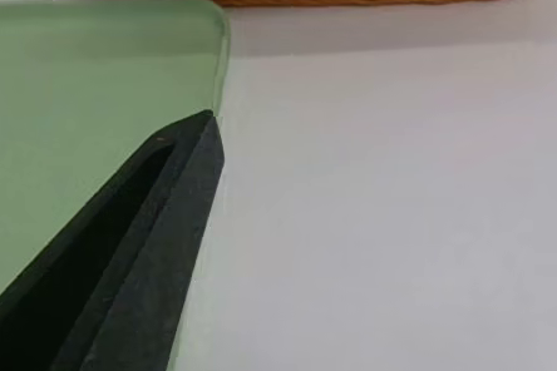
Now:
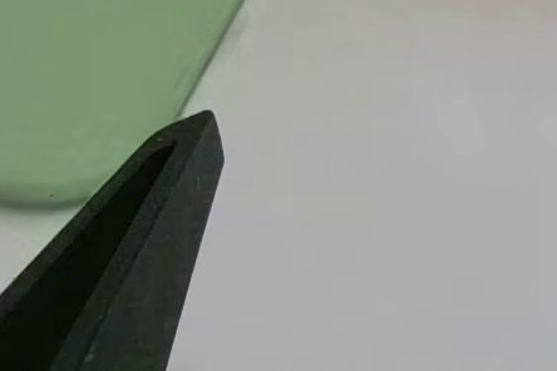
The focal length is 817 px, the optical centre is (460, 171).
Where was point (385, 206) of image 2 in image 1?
[369, 358]
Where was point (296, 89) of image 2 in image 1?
[278, 244]
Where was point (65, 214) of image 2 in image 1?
out of view
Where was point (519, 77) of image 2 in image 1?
[464, 183]
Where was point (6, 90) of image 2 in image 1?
hidden
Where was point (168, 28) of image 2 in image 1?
hidden
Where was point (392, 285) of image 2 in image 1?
out of view
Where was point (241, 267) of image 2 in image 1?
out of view
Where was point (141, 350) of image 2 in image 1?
on the gripper
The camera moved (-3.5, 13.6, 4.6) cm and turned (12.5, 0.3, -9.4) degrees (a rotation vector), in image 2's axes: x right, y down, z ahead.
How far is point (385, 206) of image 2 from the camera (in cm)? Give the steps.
Same point in image 1: (369, 358)
Lens distortion: small
With the camera's turn undone = (369, 358) rotated by (-12.5, -0.3, 9.4) degrees = (311, 538)
Shift in y = 538 - 206 = 332 px
Pixels from centre = 538 - 171 = 367 px
Depth = (focal length * move down - pixels from centre * move ahead) / shift = (817 * 13.6 - 367 * 4.6) / 332 = (11111.2 - 1688.2) / 332 = 9423 / 332 = 28.4 cm
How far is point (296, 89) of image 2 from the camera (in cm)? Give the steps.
Same point in image 1: (278, 244)
Lens distortion: small
With the camera's turn undone = (278, 244) rotated by (-12.5, -0.3, 9.4) degrees = (241, 396)
Shift in y = 396 - 89 = 307 px
Pixels from centre = 396 - 171 = 225 px
Depth = (focal length * move down - pixels from centre * move ahead) / shift = (817 * 13.6 - 225 * 4.6) / 307 = (11111.2 - 1035) / 307 = 10076.2 / 307 = 32.8 cm
